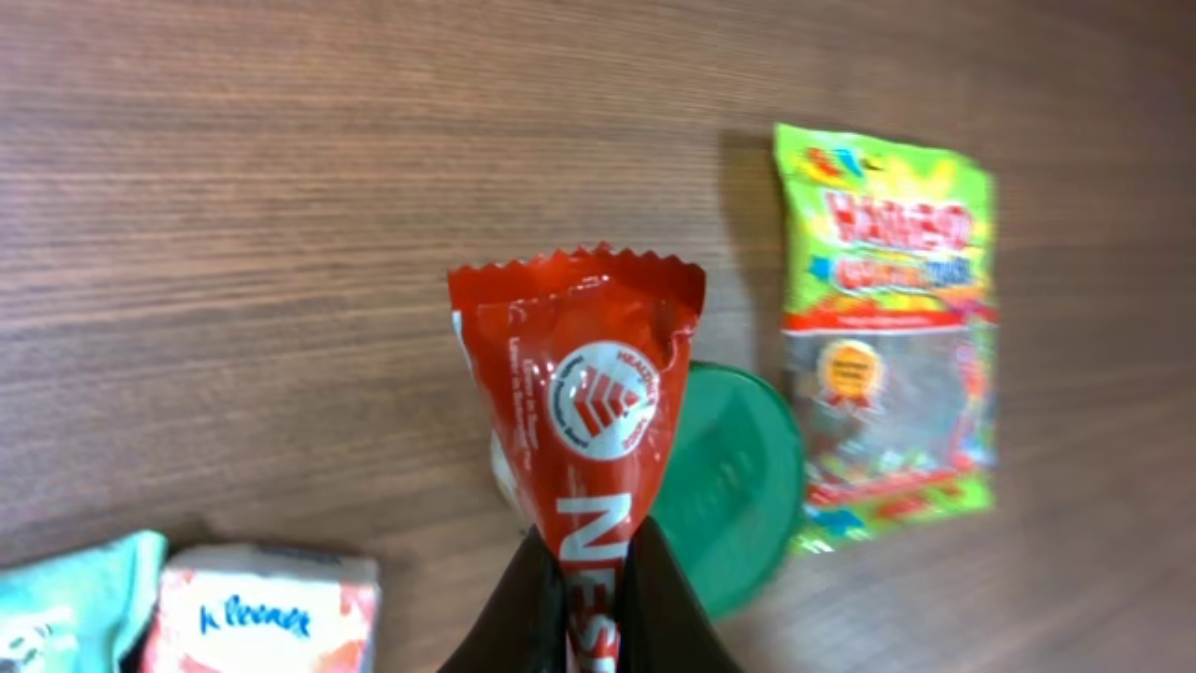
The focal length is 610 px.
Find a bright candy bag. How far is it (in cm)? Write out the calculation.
Position in the image: (890, 301)
Edge pixels: (883, 141), (901, 524)
Span in pixels = sqrt((901 - 883)^2 + (524 - 141)^2) = 383 px
True span ≈ 17.9 cm
Distance from the camera = focal length * true span / span in pixels = 610 * 17.9 / 383 = 28.5 cm
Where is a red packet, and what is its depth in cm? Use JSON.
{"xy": [574, 389], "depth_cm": 8.8}
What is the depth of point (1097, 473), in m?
0.404
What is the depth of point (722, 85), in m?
0.261
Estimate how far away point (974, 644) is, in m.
0.344
